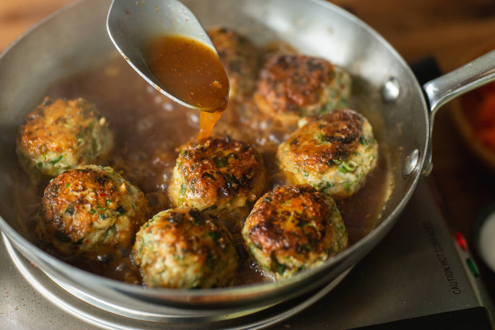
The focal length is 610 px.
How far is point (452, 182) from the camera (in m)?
0.40
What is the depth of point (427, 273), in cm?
31.6
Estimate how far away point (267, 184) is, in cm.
32.6
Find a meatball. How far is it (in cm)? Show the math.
Location: (91, 213)
Edge pixels: (36, 219), (147, 208)
Apparent size = sqrt((147 - 36)^2 + (219 - 208)^2) = 112 px
Actual size ≈ 5.3 cm
Depth = focal length * actual size / apparent size = 610 * 5.3 / 112 = 28.9 cm
